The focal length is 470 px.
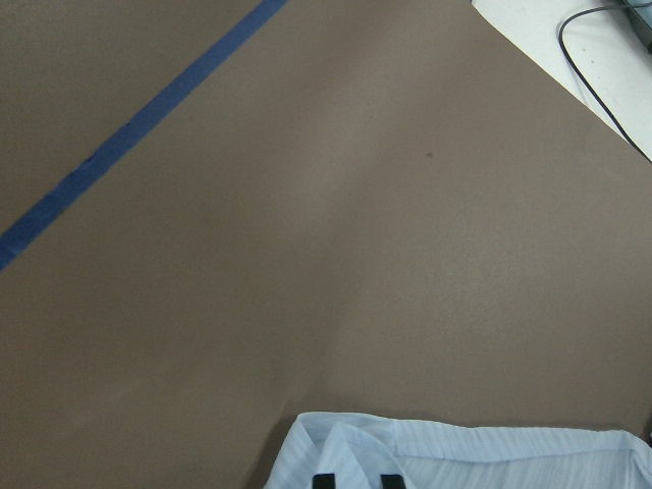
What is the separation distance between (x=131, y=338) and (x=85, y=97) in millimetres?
111

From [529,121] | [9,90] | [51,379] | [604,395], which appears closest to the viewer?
[51,379]

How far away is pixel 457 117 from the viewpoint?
0.926 feet

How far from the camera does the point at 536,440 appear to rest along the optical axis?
0.238 meters

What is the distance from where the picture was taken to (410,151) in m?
0.264

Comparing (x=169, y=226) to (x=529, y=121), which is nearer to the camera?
(x=169, y=226)

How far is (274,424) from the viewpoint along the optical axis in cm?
20.0

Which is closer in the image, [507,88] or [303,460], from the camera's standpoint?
[303,460]

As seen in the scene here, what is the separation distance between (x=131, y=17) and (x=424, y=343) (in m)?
0.215

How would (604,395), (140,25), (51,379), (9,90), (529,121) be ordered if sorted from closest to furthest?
1. (51,379)
2. (9,90)
3. (140,25)
4. (604,395)
5. (529,121)

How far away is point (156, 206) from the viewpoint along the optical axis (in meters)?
0.210

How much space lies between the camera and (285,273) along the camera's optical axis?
0.724 feet

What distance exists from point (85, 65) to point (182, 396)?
156mm

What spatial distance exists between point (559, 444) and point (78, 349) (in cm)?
23.1

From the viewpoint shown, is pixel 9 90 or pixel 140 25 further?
pixel 140 25

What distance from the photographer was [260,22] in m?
0.256

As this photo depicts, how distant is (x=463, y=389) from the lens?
0.765ft

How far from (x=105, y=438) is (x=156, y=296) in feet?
0.186

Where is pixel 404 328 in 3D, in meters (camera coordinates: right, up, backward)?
(0.038, -0.040, -0.232)

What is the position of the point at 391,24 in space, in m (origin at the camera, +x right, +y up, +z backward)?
(0.039, 0.134, -0.286)

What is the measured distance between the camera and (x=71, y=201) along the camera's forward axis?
0.199 meters

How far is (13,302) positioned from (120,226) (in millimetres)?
49

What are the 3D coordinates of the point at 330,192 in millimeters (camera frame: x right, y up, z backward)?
(2, 28, -240)
